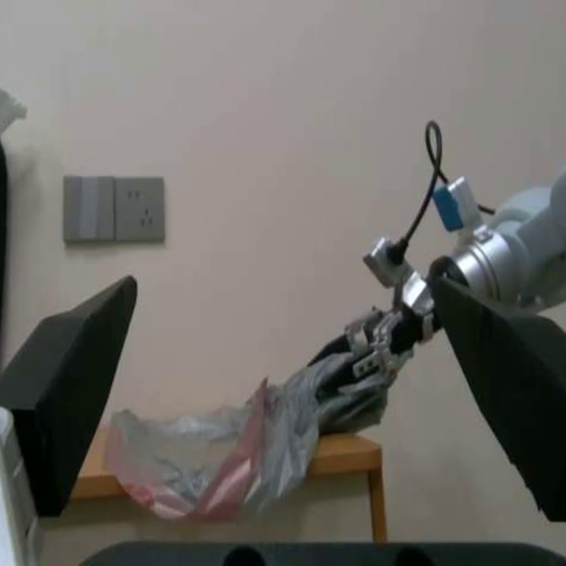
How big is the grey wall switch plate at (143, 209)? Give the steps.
Actual size ≈ 8.7 cm
Edges: (115, 209), (163, 209)
Size in the image = 163 - 115 = 48 px
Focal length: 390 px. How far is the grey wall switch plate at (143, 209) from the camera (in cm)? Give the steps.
Depth = focal length * actual size / size in the image = 390 * 8.7 / 48 = 70.7 cm
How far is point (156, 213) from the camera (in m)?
0.711
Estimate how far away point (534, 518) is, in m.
0.759
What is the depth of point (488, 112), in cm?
84.0
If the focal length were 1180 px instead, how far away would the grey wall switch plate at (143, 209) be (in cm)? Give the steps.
Depth = focal length * actual size / size in the image = 1180 * 8.7 / 48 = 213.9 cm
